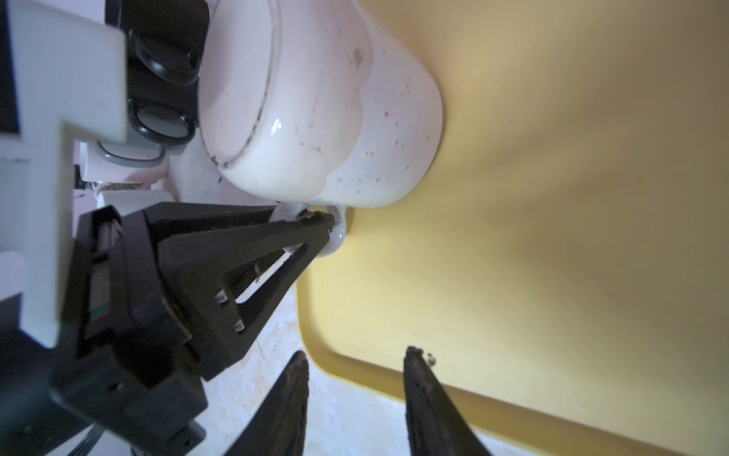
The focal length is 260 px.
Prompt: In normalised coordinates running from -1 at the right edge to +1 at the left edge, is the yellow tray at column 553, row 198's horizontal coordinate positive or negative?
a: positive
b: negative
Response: b

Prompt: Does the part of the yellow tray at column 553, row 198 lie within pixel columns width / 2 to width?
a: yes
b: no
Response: a

